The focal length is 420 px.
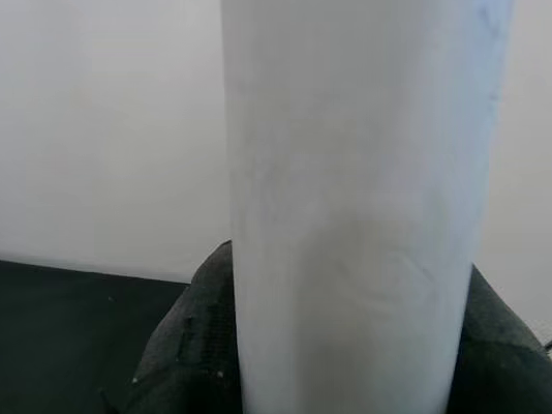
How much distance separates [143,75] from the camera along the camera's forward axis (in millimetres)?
438

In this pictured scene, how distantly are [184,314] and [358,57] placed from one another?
0.05 m

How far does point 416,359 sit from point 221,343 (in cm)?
2.8

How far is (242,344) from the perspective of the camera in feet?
0.21

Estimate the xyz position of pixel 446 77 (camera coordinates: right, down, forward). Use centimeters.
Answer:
(2.2, -1.7, 5.4)

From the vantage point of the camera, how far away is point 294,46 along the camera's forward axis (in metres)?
0.05

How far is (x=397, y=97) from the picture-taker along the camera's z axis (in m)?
0.05

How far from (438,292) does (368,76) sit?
0.03 meters

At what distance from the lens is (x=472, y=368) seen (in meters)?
0.06

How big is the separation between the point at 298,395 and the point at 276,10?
0.172 ft

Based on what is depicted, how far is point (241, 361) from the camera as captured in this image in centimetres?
6.4

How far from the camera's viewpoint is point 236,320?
0.217ft

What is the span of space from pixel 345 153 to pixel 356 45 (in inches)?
0.55

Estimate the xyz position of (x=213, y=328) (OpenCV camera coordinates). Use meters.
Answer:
(-0.009, 0.018, 0.064)

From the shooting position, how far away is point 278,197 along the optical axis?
61 mm

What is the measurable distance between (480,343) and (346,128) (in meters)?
0.04

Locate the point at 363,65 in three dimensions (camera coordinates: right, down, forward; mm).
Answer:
(11, -18, 53)

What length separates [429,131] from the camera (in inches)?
2.20
